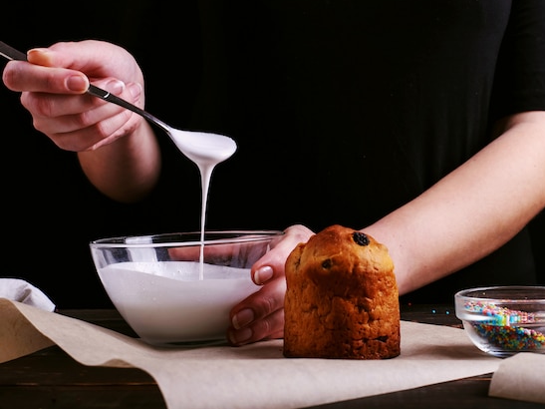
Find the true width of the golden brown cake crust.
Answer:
around 8.8 centimetres
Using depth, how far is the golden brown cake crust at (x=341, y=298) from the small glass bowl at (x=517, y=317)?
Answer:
around 13.6 centimetres
